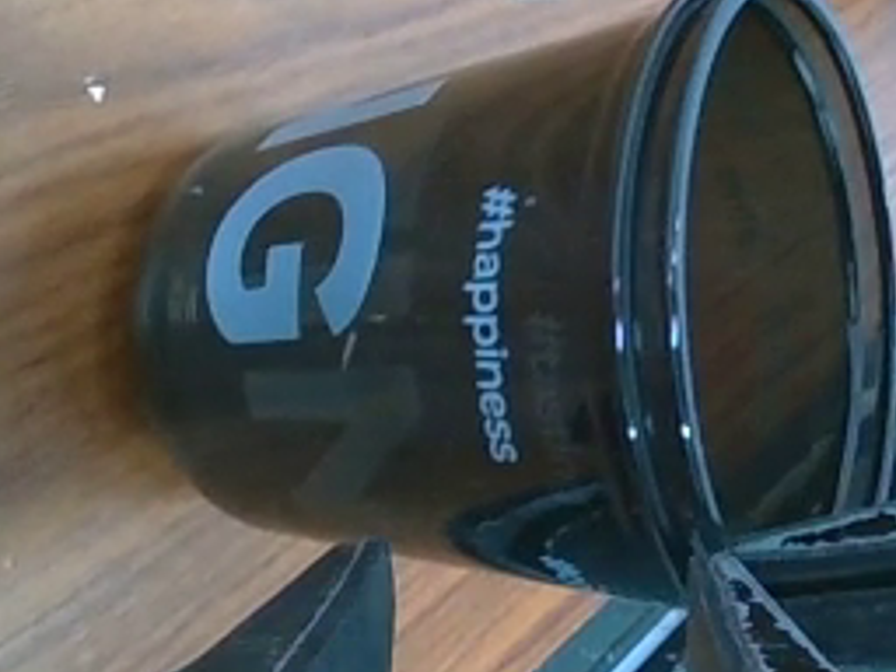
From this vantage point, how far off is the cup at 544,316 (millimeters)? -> 156 millimeters from the camera.
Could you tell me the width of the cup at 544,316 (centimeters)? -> It measures about 7.2 centimeters.
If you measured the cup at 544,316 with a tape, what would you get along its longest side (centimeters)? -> Approximately 11.5 centimeters.
